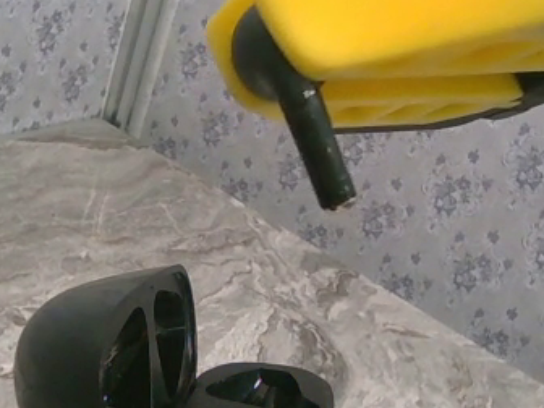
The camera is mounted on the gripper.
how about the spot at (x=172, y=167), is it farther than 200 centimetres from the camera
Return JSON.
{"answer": false}
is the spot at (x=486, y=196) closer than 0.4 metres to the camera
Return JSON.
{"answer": false}
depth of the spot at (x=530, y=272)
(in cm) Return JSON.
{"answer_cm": 68.8}
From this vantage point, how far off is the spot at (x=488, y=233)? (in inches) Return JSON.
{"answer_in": 27.5}
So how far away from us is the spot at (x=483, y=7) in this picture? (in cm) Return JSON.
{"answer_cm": 8.3}
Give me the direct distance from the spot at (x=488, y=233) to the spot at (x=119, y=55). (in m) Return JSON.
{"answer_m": 0.492}
